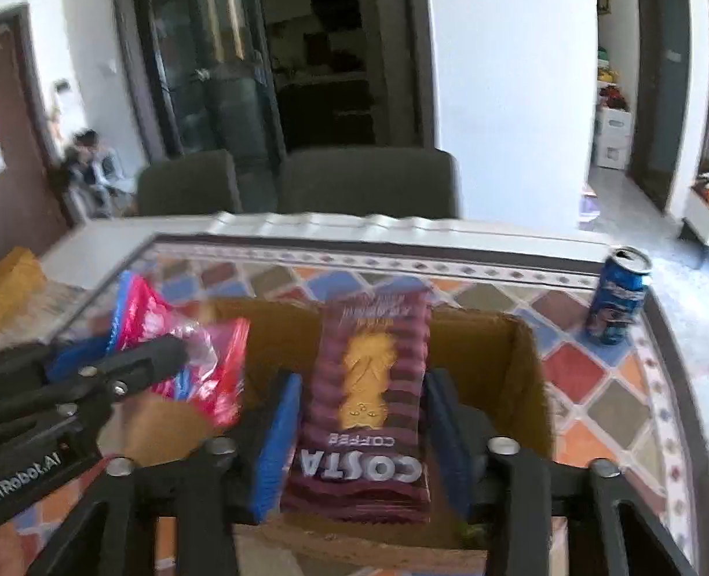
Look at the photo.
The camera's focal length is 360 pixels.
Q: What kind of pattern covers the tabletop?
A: It has a pattern of multicoloured diamonds with a decorated border.
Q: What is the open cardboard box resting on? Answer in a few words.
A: On the table
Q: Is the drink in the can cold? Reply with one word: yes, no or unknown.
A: Unknown
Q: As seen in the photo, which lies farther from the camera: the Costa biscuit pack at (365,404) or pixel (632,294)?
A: pixel (632,294)
